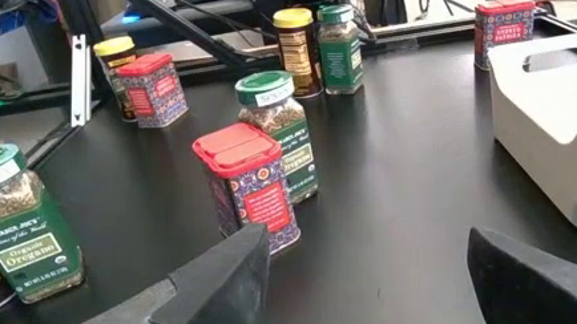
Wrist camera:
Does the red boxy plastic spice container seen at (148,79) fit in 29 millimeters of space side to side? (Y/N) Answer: N
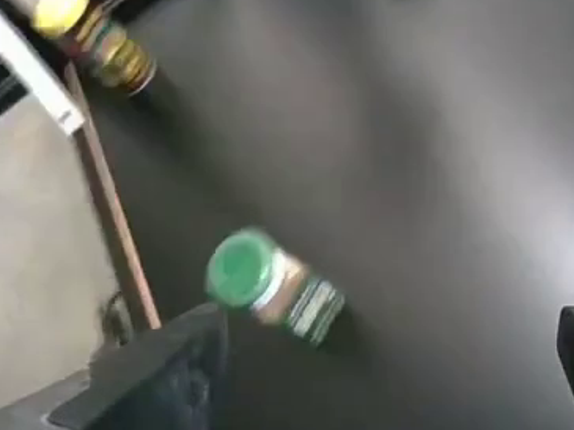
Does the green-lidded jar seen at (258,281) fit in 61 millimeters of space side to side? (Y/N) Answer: Y
